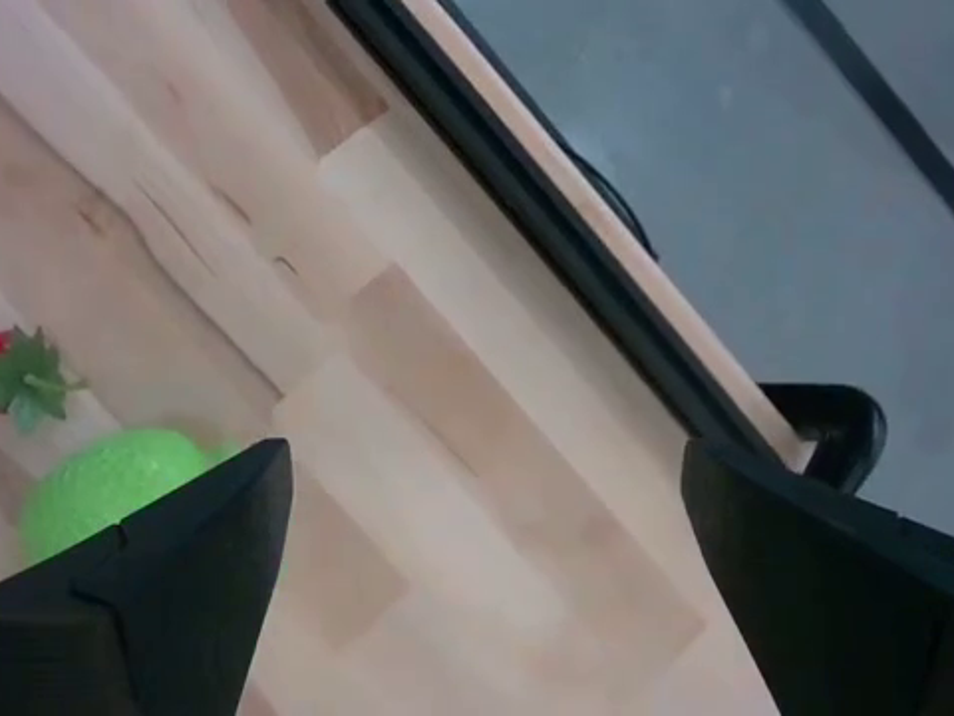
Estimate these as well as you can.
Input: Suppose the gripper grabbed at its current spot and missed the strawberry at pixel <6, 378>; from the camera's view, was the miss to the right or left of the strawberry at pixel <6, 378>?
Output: right
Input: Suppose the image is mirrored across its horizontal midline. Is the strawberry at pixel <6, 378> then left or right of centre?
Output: left
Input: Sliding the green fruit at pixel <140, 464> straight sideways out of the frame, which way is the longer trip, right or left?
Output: right
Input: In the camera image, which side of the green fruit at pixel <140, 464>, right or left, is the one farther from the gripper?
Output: left
